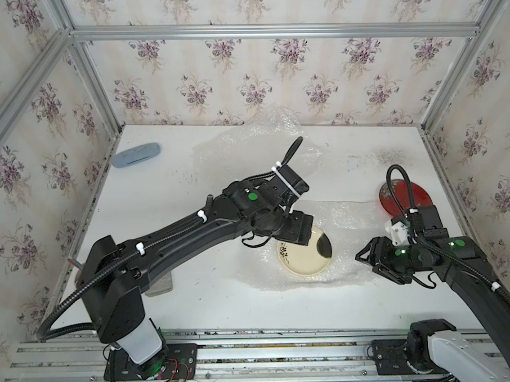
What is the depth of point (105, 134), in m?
1.208
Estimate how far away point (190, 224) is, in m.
0.487
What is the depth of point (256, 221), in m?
0.541
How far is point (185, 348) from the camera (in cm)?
75.5
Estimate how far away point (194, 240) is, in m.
0.475
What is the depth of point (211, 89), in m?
1.144
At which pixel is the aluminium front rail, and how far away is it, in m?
(228, 358), 0.760 m
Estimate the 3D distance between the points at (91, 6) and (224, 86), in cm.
44.5
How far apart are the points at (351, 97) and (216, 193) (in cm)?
58.9
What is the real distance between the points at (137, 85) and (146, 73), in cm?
6.9
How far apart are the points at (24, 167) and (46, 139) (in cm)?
10.8
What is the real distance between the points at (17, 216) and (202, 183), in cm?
47.9
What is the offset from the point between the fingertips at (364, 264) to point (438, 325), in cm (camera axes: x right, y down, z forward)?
10.6, 7.9, -13.9
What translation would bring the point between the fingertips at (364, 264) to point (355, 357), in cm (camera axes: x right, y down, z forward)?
-3.7, 20.1, -4.6
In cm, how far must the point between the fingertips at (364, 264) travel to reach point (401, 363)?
22.2
